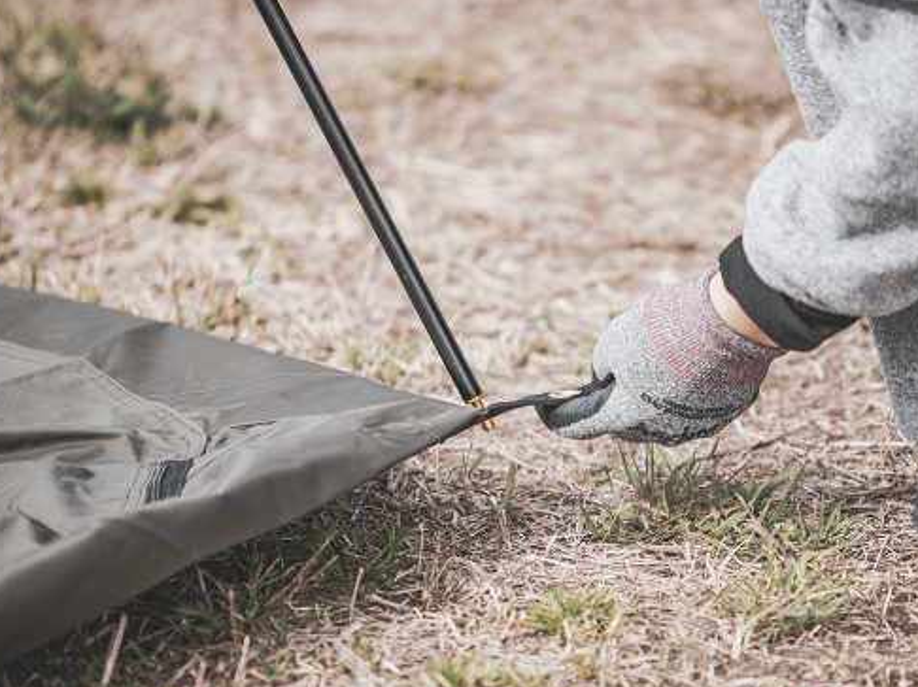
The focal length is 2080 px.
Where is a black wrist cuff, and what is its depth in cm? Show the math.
Location: (775, 304)
Opposite edges: (716, 259), (824, 340)
Size in the image = √((824 - 716)² + (340 - 259)²) = 135 px
Actual size ≈ 7.1 cm
Distance = focal length × actual size / size in the image = 2080 × 7.1 / 135 = 109.4 cm
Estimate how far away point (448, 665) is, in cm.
108.7
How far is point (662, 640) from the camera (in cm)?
111.4
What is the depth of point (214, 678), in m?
1.092
